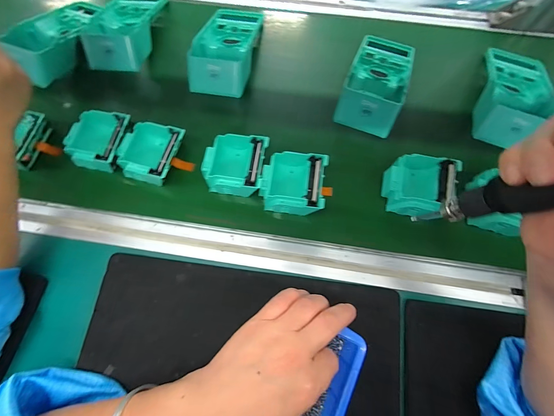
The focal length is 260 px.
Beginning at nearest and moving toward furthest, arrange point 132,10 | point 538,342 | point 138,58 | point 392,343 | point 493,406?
point 538,342 < point 493,406 < point 392,343 < point 138,58 < point 132,10

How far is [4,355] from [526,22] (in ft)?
2.809

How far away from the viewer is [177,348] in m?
0.294

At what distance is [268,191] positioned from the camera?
327mm

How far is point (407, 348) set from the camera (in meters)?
0.294

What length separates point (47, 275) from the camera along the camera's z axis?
0.322 m

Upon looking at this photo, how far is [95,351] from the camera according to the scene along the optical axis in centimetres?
29.2

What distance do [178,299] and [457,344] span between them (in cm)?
31.1

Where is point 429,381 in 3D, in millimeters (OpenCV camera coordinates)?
(162, 185, 281)

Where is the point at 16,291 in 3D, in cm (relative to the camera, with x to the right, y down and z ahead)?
(-28.2, 9.0, 28.5)

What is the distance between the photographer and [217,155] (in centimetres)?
34.9

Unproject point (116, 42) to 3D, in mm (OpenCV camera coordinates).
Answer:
(-237, -245, 390)

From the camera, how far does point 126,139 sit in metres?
0.352

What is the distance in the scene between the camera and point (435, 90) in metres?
0.424

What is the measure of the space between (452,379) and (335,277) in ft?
0.510

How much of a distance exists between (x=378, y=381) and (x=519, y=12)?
0.594m

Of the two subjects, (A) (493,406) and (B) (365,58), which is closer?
(A) (493,406)

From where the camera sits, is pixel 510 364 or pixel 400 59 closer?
pixel 510 364

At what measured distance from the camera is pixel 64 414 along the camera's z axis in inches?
8.89

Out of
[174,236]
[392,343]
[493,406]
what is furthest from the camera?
[174,236]

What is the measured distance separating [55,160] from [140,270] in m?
0.235

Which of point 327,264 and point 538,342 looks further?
point 327,264

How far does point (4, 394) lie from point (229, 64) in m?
0.422
